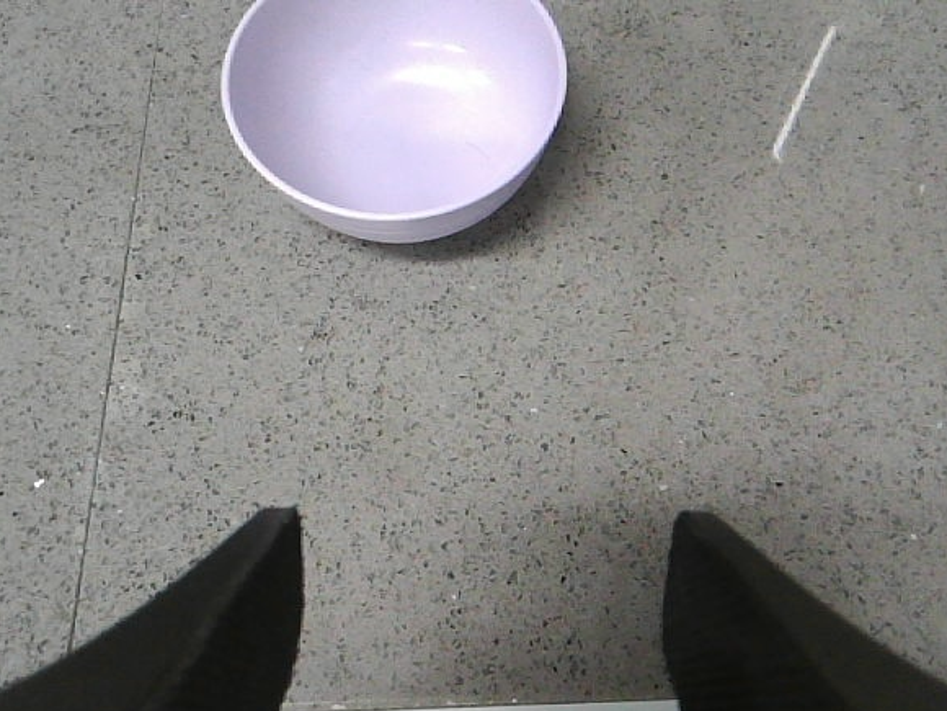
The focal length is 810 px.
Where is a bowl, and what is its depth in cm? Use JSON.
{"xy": [395, 107], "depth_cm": 36.3}
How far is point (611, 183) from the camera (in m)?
0.362
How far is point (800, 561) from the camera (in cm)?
30.3
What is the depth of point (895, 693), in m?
0.073
